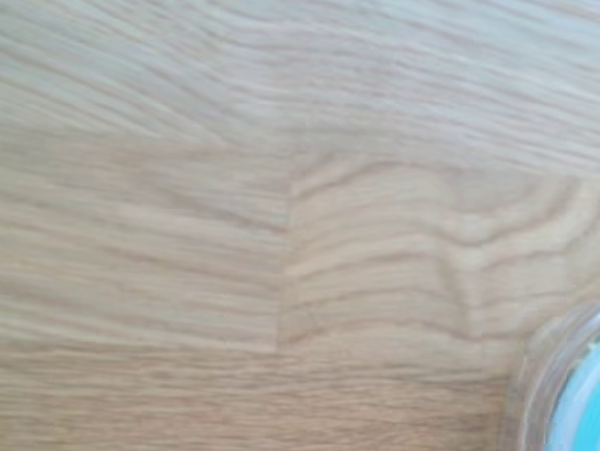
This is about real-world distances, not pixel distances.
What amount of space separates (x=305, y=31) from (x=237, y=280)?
0.063 metres

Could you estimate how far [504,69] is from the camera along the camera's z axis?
0.201 m

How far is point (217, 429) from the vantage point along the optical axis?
20.0 centimetres

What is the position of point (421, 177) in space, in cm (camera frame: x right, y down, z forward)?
(3.1, -1.2, 20.1)

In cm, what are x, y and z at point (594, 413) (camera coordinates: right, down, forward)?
(5.7, 3.7, 15.4)

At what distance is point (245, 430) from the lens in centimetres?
20.1

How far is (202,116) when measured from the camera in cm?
19.6

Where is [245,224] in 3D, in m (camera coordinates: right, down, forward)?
(-0.014, 0.000, 0.198)

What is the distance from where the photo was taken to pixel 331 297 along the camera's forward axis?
0.659 feet

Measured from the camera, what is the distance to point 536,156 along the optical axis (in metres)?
0.203

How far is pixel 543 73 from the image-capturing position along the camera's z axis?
0.202m

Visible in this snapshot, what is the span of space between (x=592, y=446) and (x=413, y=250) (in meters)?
0.068

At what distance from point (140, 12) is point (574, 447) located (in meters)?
0.137

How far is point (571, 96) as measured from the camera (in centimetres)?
20.3

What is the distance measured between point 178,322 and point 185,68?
0.204 feet

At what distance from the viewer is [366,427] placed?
0.666ft

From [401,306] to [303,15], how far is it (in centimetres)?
7.6

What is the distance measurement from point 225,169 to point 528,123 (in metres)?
0.077
